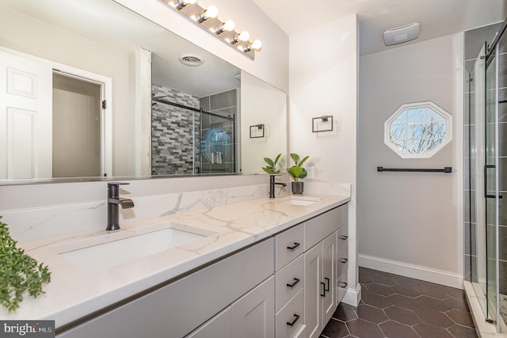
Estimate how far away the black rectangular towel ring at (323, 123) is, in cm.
222.6
